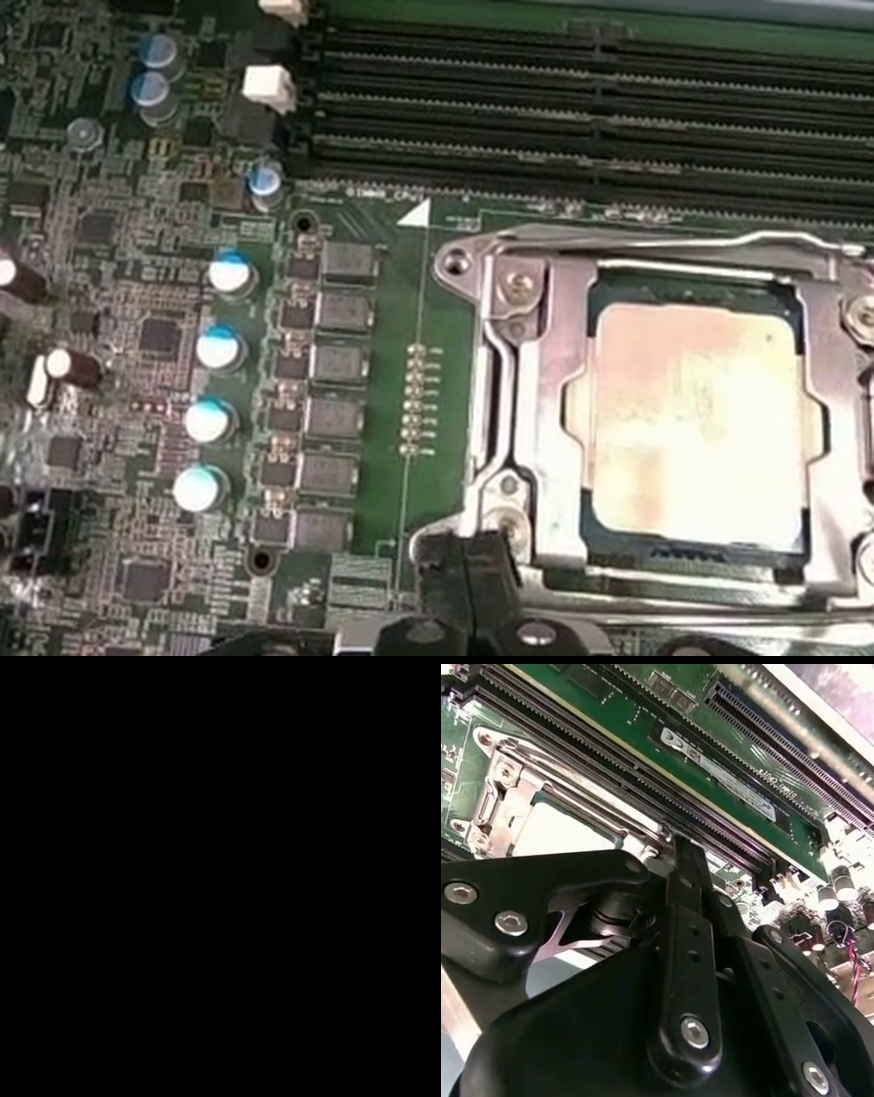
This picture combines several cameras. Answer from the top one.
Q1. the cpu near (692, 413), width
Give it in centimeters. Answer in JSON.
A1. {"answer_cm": 4.5}

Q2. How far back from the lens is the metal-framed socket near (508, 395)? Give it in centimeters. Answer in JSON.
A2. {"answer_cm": 17.3}

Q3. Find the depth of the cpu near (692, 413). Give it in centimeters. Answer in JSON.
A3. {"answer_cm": 16.9}

